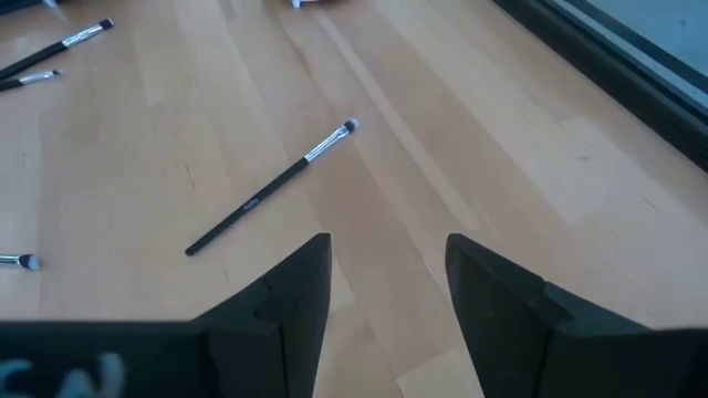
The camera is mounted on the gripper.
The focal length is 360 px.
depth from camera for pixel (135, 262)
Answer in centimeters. about 24.3 centimeters
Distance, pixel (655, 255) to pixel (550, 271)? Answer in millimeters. about 62 millimeters
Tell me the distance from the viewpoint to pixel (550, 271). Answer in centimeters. about 21.3 centimeters
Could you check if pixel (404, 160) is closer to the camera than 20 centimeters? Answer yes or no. no
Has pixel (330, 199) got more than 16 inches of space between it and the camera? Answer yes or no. no
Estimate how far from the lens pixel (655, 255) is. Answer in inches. about 8.3 inches
